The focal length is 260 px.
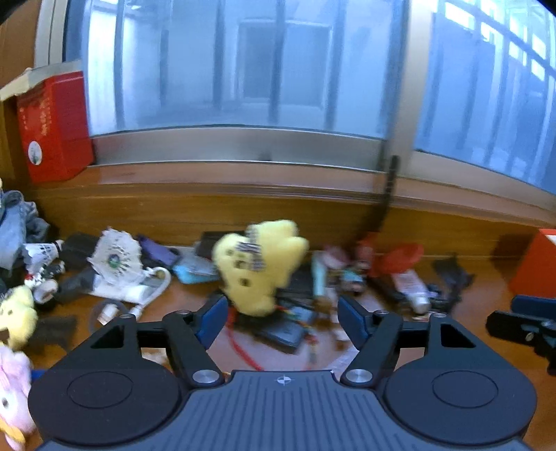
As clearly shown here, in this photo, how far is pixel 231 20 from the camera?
0.368m

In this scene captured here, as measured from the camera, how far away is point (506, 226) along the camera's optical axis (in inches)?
13.90

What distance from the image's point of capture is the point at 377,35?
37.1 centimetres

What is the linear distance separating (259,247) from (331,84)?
39.6cm

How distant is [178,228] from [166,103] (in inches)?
12.44

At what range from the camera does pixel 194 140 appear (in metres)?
0.413

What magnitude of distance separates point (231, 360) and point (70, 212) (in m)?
0.346

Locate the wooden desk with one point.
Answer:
(452, 312)

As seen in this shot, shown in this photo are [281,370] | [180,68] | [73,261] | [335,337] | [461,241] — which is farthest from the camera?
[180,68]

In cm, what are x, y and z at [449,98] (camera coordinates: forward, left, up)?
(45.4, -38.7, 32.6)

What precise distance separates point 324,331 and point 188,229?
22.1 cm

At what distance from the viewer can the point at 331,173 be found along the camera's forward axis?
1.270 feet

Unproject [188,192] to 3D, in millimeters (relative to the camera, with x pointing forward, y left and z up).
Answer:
(316, 122, 58)

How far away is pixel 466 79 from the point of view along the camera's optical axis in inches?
16.50

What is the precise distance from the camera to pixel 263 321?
0.856 ft

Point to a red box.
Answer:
[56, 128]

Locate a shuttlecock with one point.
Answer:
[42,253]

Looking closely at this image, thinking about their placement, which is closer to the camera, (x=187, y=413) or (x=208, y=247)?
(x=187, y=413)

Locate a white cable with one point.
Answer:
[166,281]

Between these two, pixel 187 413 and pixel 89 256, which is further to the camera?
pixel 89 256

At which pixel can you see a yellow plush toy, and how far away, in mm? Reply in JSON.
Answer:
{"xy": [259, 267], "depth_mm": 250}

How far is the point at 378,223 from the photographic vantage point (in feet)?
1.082
